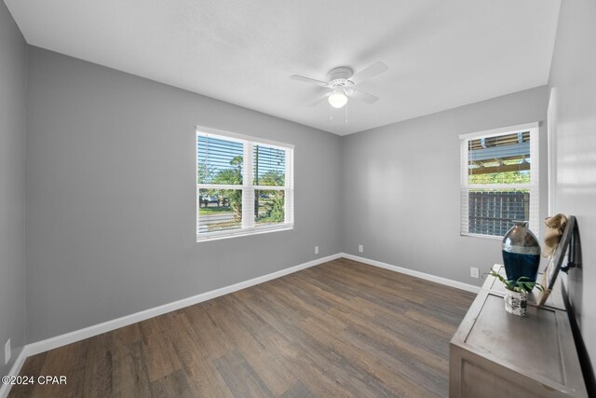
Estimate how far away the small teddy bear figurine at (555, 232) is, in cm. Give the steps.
Edge pixels: (560, 213), (545, 257)
Physical span ≈ 23.4 cm
Span in the image = √((560 − 545)² + (257 − 213)²) = 46 px
Focal length ≈ 230 px
Depth = focal length × physical span / span in the image = 230 × 23.4 / 46 = 117.0 cm
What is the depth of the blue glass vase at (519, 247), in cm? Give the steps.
Edge pixels: (519, 220), (516, 281)
Physical span ≈ 38.4 cm
Span in the image = √((519 − 516)² + (281 − 220)²) = 61 px
Depth = focal length × physical span / span in the image = 230 × 38.4 / 61 = 144.8 cm
